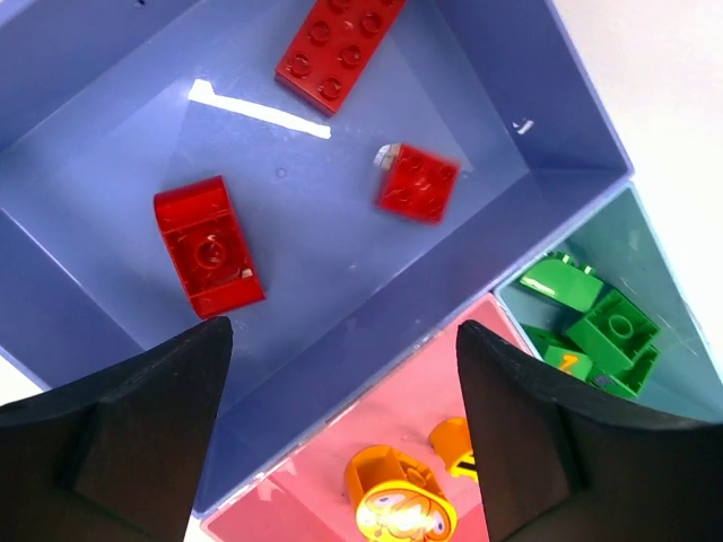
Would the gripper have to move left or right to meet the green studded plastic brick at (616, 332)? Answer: Confirmed: right.
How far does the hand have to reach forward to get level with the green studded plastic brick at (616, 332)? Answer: That'd be 4.2 centimetres.
